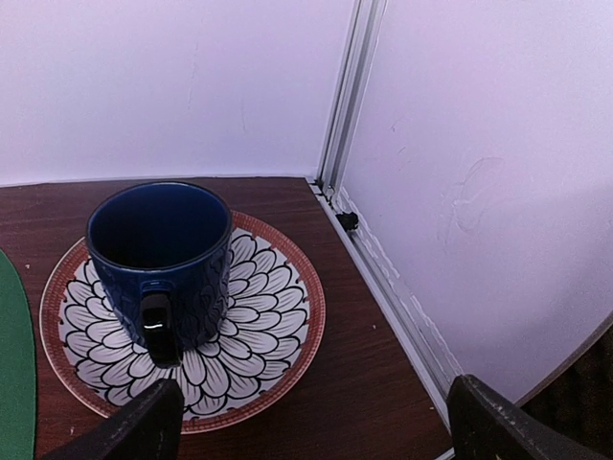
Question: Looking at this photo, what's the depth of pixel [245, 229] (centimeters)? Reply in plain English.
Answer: Pixel [245, 229] is at a depth of 29.0 centimeters.

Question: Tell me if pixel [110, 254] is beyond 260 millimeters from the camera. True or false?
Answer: False.

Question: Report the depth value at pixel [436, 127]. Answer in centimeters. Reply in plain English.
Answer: The camera sees pixel [436, 127] at a depth of 29.2 centimeters.

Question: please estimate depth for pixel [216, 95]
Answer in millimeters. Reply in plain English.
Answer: The camera sees pixel [216, 95] at a depth of 386 millimeters.

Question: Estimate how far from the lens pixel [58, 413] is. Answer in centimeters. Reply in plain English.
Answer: From the lens, pixel [58, 413] is about 14.0 centimeters away.

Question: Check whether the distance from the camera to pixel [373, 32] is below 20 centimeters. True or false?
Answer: False.

